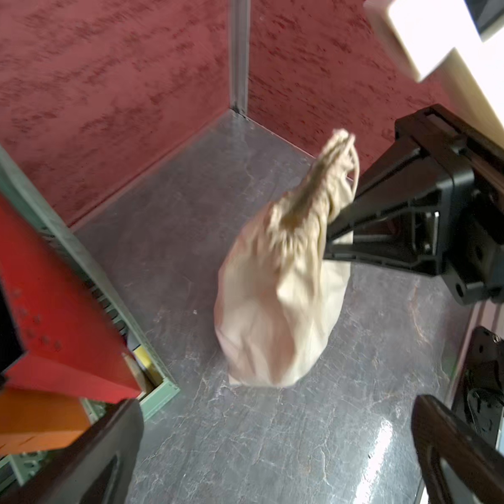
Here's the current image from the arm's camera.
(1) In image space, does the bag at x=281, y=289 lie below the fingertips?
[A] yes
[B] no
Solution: [B]
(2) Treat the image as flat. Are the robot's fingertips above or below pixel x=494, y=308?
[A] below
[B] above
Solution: [A]
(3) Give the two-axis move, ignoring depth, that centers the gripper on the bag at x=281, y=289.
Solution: right by 2 millimeters, then up by 6 millimeters
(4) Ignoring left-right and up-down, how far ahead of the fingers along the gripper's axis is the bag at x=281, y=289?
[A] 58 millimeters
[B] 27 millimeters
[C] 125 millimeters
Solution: [A]
